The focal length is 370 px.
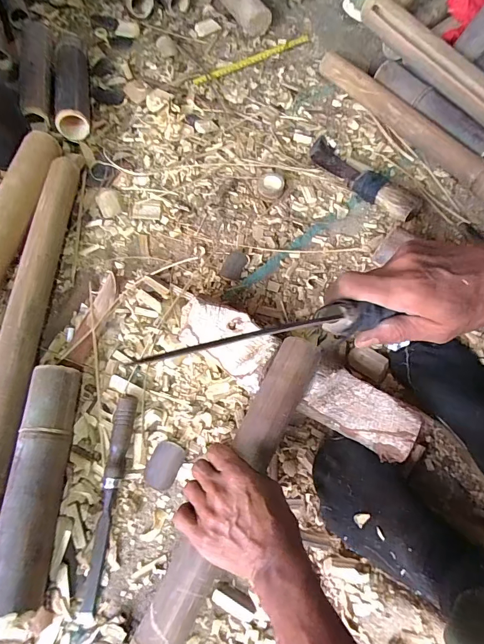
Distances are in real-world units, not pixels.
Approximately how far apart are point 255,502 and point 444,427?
0.29 meters

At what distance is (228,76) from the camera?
0.76 metres

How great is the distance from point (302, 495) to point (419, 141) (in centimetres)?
63.6

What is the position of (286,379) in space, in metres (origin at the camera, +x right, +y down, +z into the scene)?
(0.052, 0.067, 0.432)

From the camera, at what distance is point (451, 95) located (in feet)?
2.13

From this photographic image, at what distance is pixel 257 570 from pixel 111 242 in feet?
1.64

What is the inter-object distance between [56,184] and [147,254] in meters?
0.17

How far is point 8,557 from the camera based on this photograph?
0.37m

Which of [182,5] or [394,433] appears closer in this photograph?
[394,433]

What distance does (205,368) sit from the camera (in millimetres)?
524

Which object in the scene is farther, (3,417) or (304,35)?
(304,35)

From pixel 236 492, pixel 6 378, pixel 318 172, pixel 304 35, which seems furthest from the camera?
pixel 304 35

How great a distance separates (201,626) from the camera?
409 mm

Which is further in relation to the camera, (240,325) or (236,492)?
(240,325)

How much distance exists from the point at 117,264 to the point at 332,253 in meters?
0.35

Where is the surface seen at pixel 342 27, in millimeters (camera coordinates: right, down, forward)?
(223, -654, 817)

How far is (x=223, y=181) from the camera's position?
2.117ft

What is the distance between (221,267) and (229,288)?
4.0 cm

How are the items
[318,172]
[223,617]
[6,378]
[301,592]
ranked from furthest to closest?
[318,172], [6,378], [223,617], [301,592]

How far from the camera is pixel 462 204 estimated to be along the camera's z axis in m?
0.65

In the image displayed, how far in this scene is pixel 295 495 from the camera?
1.506 feet

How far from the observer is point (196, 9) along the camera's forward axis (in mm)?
849

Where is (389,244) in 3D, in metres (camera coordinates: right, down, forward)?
(0.218, -0.115, 0.543)
